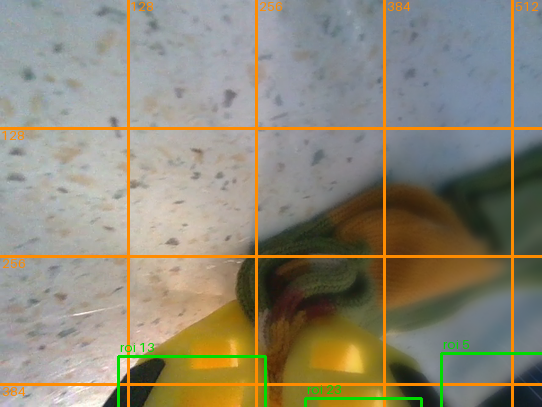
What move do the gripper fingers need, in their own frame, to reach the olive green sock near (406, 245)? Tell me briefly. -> Move 3.8cm right, 1.9cm up and 1.2cm forward.
